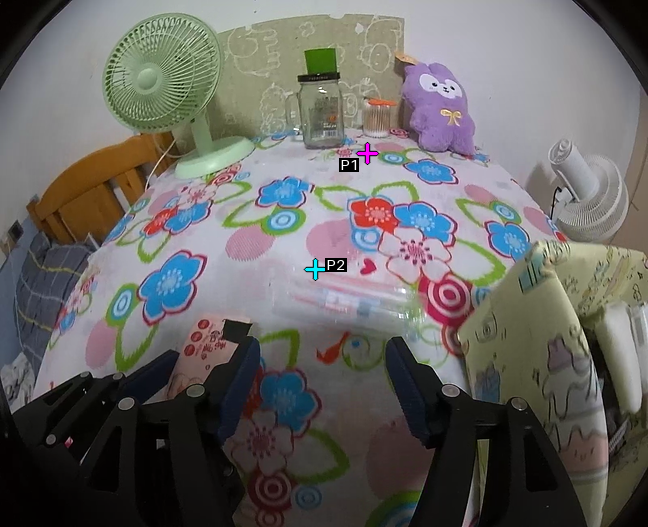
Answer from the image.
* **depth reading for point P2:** 0.212 m
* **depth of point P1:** 0.377 m
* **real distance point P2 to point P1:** 0.273 m
